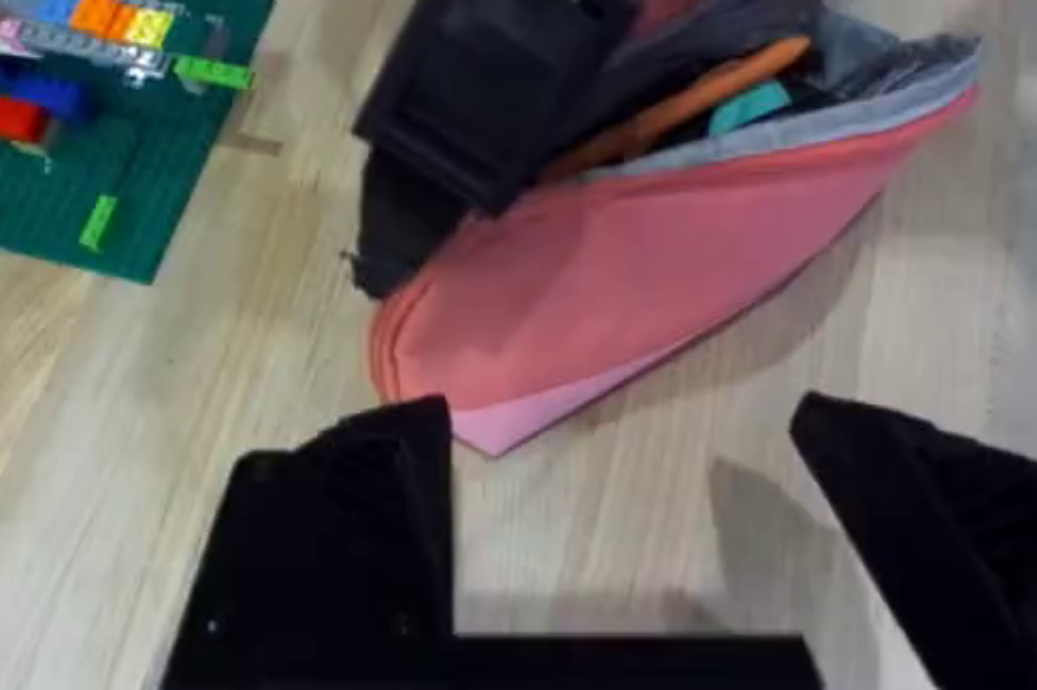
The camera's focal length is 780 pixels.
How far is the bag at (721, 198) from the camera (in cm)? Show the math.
True size ≈ 22.0 cm
Edge pixels: (381, 396), (978, 50)
Size in the image = √((978 - 381)² + (396 - 50)²) = 690 px
Depth = focal length × true size / size in the image = 780 × 22.0 / 690 = 24.9 cm
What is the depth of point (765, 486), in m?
0.286
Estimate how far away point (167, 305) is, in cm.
33.6
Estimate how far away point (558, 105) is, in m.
0.154
